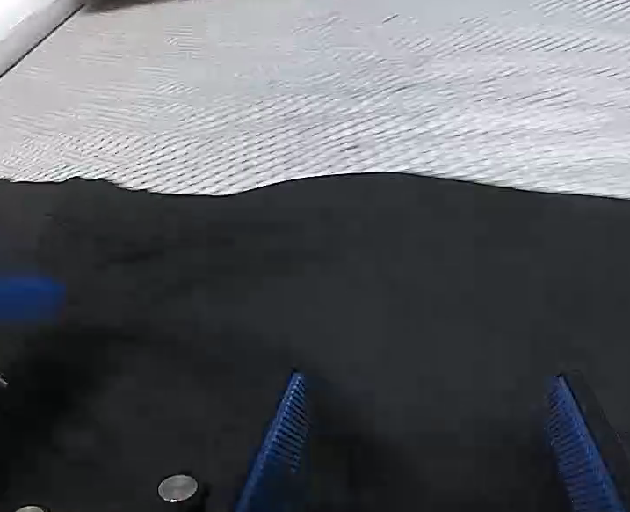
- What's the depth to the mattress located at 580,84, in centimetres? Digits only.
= 33.1
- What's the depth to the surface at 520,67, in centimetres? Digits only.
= 36.3
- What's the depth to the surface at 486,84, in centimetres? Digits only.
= 35.5
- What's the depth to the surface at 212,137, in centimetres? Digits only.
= 38.2
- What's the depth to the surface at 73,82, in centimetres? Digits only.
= 52.9
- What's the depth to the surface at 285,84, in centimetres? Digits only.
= 41.7
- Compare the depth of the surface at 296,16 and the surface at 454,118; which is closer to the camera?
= surface at 454,118
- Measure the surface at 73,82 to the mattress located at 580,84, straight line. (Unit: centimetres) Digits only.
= 49.6
